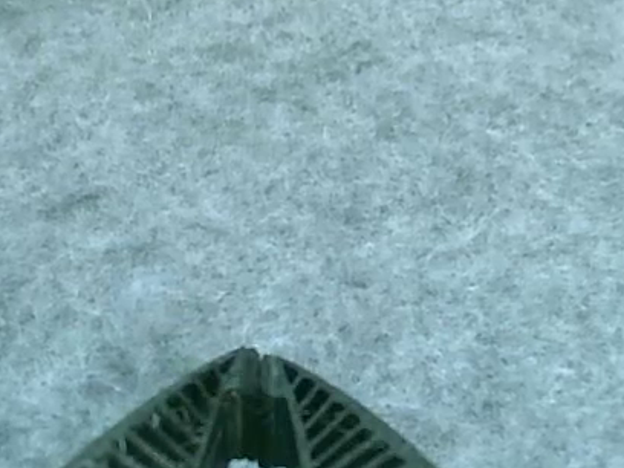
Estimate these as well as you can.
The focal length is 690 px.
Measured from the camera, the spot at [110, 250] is 17 cm away.
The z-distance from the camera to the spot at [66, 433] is 15 cm.
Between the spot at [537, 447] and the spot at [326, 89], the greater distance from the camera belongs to the spot at [326, 89].
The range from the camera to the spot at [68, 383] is 16 cm.
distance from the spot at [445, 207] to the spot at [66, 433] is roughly 10 cm
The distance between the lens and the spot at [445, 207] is 17 cm.
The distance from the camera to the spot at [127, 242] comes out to 17 cm.
